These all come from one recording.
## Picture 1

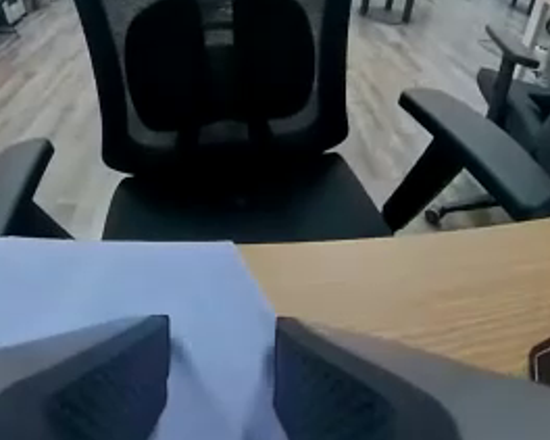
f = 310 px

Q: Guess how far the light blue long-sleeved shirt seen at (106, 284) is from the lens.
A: ~12.7 centimeters.
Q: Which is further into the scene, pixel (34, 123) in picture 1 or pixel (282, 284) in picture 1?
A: Pixel (34, 123) in picture 1.
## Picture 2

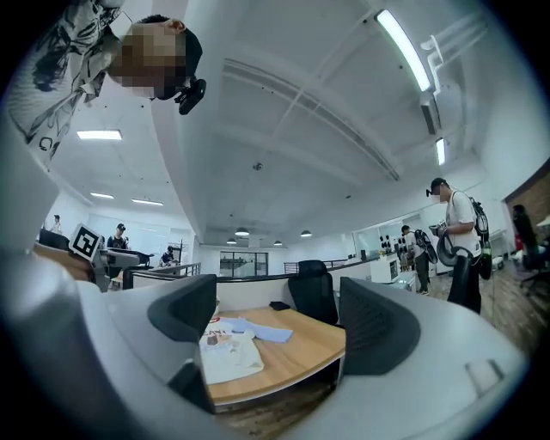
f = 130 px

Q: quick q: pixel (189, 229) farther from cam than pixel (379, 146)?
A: Yes.
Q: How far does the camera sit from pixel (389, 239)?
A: ~415.3 centimeters.
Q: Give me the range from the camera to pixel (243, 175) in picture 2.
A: ~349.6 centimeters.
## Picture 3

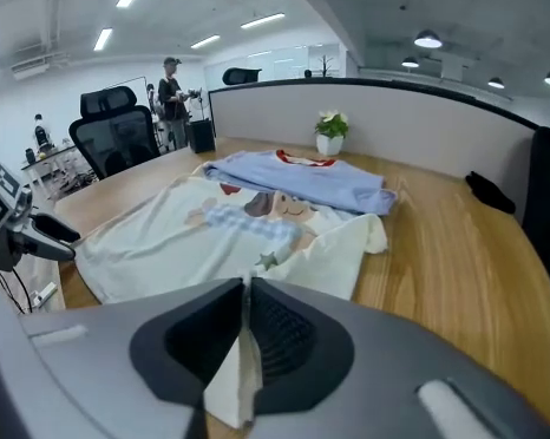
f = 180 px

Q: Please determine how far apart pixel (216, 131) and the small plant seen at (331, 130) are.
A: ~65.2 centimeters.
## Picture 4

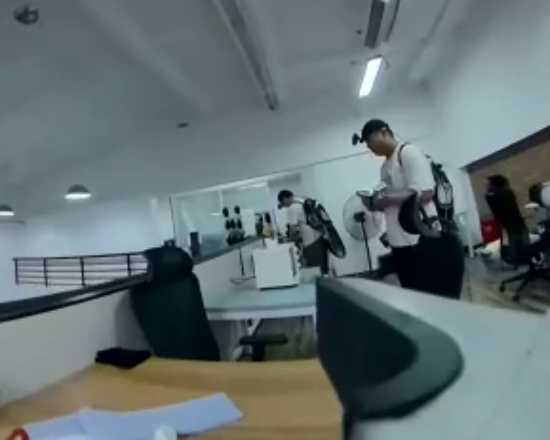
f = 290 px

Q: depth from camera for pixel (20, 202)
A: ~481.3 centimeters.
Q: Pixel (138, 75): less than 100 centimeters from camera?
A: No.
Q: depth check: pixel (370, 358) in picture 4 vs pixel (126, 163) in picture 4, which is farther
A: Pixel (126, 163) in picture 4.
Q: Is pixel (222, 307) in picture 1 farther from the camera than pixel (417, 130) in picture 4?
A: No.
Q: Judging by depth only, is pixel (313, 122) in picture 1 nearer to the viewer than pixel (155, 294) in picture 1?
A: No.
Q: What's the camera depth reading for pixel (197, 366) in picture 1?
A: ~11.1 centimeters.
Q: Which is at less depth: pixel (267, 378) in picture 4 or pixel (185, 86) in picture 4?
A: Pixel (267, 378) in picture 4.
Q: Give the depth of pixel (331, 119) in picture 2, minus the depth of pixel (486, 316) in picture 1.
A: 183.2 centimeters.
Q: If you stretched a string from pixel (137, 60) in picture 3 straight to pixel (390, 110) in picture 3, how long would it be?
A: ~648.9 centimeters.
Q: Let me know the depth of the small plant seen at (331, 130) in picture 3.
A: ~50.7 centimeters.
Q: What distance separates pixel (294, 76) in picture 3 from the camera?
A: ~396.6 centimeters.
